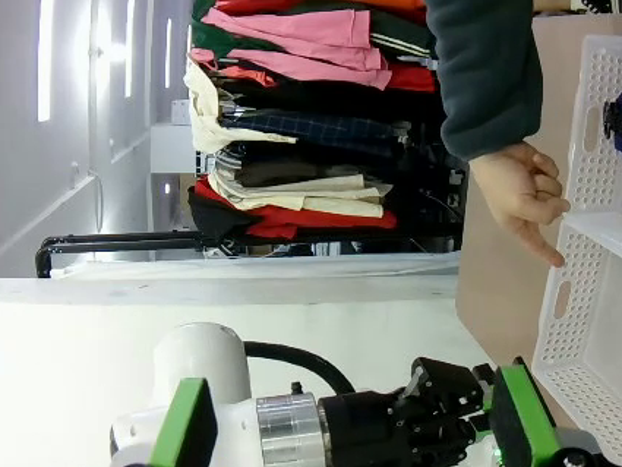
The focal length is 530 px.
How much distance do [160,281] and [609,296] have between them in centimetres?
196.5

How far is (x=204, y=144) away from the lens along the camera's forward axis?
6.503 ft

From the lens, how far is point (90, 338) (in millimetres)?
1991

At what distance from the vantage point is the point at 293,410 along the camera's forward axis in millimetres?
403

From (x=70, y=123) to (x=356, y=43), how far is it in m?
2.561

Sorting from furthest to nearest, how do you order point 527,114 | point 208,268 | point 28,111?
1. point 28,111
2. point 208,268
3. point 527,114

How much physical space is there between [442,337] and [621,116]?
185.3cm

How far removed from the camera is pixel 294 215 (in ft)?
7.298

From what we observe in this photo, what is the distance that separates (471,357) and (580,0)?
5.034 feet

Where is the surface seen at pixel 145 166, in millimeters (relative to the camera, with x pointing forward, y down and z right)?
(5635, -735, -1826)

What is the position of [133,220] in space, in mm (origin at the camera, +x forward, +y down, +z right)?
(5298, -134, -1835)

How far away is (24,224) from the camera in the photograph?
2.799m

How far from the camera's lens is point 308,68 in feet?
5.740

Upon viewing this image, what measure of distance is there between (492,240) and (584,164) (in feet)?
1.241

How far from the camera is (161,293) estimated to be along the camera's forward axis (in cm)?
211.0

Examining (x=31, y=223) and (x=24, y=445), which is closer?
(x=24, y=445)

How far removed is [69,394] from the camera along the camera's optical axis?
203.4 cm

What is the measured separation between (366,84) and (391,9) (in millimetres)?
295

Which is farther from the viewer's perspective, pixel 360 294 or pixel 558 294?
pixel 360 294

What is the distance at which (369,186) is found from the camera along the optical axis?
2076mm

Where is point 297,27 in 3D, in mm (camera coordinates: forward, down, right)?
(1708, -698, -51)

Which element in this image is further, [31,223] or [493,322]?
[31,223]

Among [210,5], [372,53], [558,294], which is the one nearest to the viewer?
[558,294]
